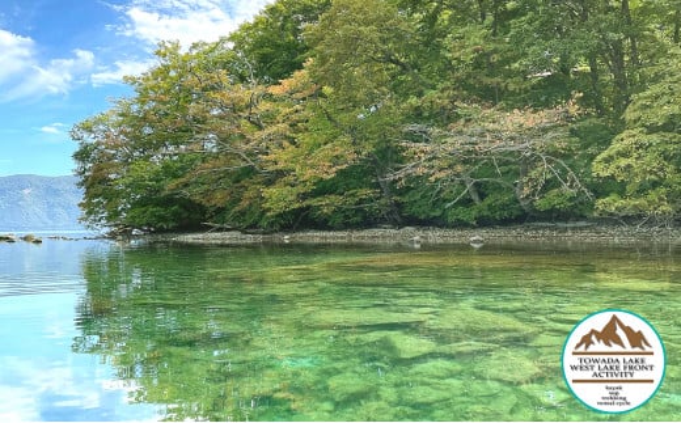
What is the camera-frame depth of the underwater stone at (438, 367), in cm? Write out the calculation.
Edge pixels: (407, 370), (462, 370)
Actual size parallel to the image plane ≈ 32.7 cm
Size in the image = 462 − 407 = 55 px
Focal length ≈ 530 px
Distance = focal length × actual size / size in the image = 530 × 32.7 / 55 = 315.1 cm
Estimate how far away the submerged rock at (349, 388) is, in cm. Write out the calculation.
Edge pixels: (327, 388), (376, 384)
Actual size parallel to the image plane ≈ 27.4 cm
Size in the image = √((376 − 327)² + (388 − 384)²) = 49 px
Distance = focal length × actual size / size in the image = 530 × 27.4 / 49 = 296.4 cm
